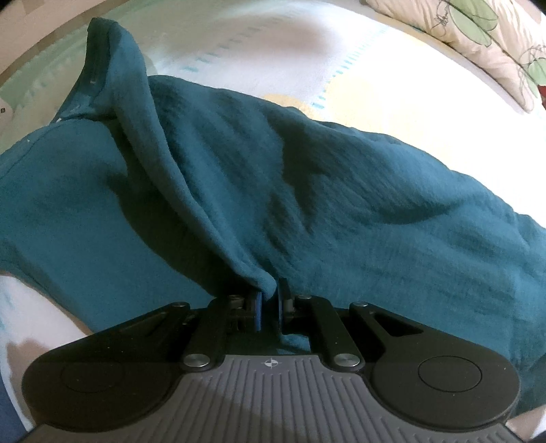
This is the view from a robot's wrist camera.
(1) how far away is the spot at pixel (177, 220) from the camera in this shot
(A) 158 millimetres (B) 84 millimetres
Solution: A
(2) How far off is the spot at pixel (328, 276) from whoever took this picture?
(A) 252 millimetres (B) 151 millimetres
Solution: B
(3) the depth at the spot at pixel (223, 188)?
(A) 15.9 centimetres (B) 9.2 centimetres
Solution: A
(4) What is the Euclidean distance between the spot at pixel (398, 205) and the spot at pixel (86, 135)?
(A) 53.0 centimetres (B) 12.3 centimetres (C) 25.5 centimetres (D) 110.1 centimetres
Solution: C
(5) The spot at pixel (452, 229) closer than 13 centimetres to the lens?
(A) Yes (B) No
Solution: B
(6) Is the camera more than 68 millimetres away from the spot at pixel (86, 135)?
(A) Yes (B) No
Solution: A
